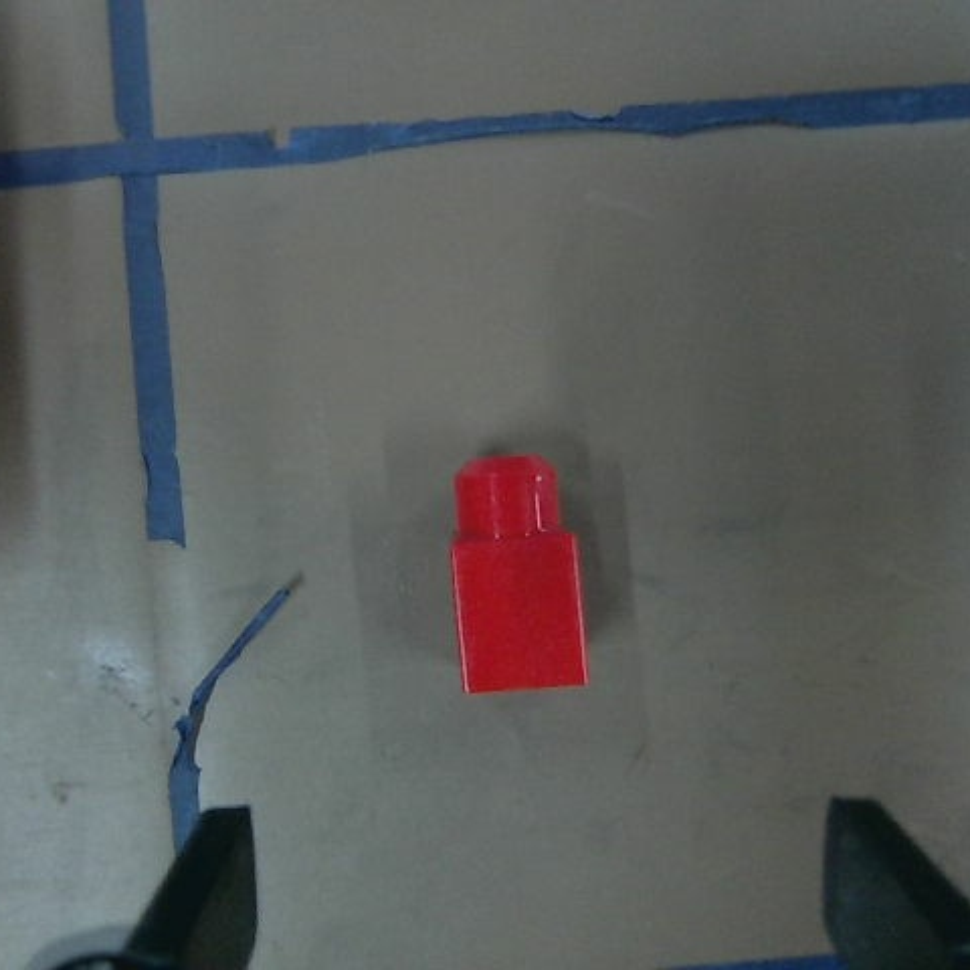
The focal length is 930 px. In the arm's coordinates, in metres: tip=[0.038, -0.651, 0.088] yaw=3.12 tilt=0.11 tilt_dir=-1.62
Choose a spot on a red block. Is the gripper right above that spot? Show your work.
Red block: at (516, 580)
Going straight down, the gripper lands at: (509, 700)
Gap right in the image ≈ 0.001 m
Gap up in the image ≈ 0.036 m
Image right, in the arm's axes = (cos(yaw), sin(yaw)) = (cos(3.12), sin(3.12)) = (-1.000, 0.022)
Image up, in the arm's axes = (-sin(yaw), cos(yaw)) = (-0.022, -1.000)
Move = gap right · image right + gap up · image up = 0.001 · (-1.000, 0.022) + 0.036 · (-0.022, -1.000) = (-0.002, -0.036) m
Goal = tip + move = (0.038, -0.651) + (-0.002, -0.036) = (0.036, -0.687) m
Length of the move = √((-0.002)² + (-0.036)²) = 0.036 m
Lined up (within 0.02 m)? 0.036 ≥ 0.02, so no
